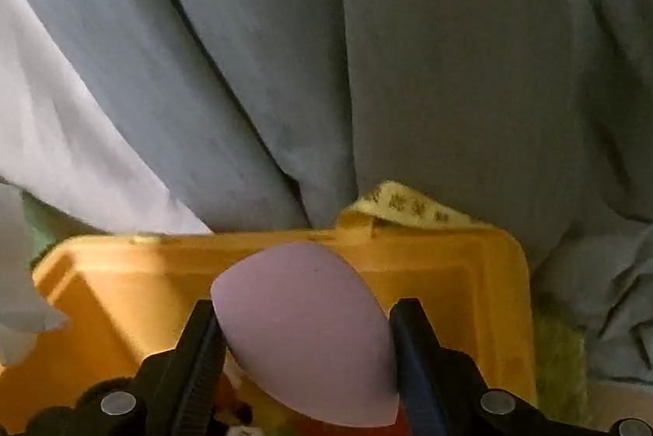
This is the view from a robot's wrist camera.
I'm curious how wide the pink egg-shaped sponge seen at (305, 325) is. Just about 3.1 cm.
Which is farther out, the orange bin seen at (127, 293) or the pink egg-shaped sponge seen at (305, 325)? The orange bin.
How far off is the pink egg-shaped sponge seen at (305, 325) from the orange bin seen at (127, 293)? That's roughly 24.7 cm.
